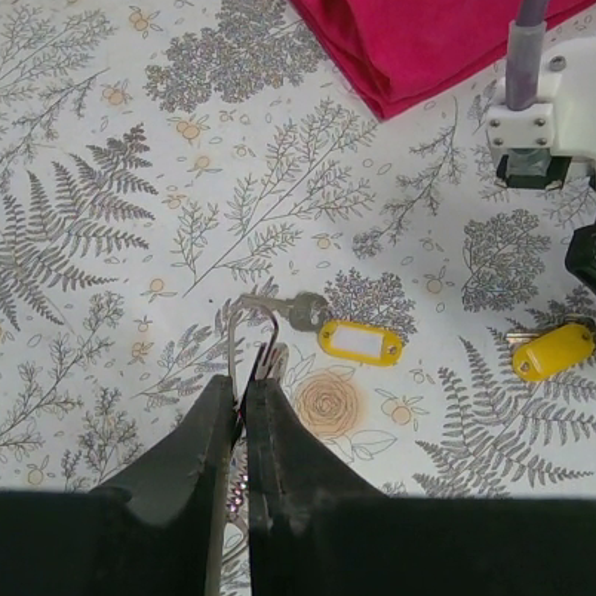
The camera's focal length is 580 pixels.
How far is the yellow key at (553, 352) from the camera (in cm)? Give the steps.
True size ≈ 2.3 cm
Edges: (544, 334), (563, 371)
Size in pixels = √((563 − 544)² + (371 − 334)²) = 42 px
Distance = focal length × true size ÷ size in pixels = 580 × 2.3 ÷ 42 = 31.8 cm
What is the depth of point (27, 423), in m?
0.344
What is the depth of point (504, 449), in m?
0.324
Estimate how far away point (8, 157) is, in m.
0.388
